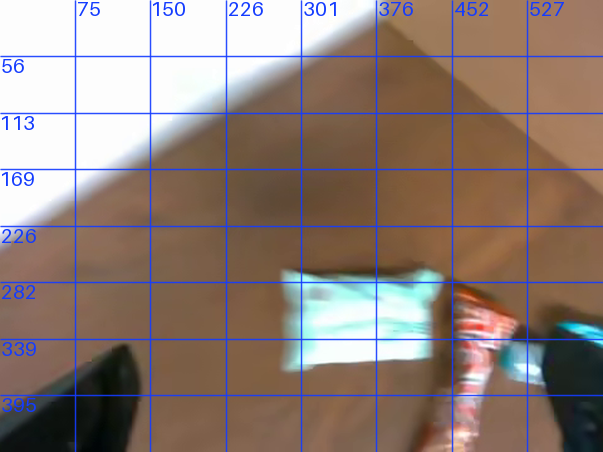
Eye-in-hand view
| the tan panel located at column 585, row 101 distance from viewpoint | 14 inches |
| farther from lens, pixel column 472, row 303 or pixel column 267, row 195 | pixel column 267, row 195 |
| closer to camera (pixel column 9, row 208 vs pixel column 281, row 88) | pixel column 9, row 208 |
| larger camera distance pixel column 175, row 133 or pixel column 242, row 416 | pixel column 175, row 133 |
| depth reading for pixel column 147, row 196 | 17 inches |
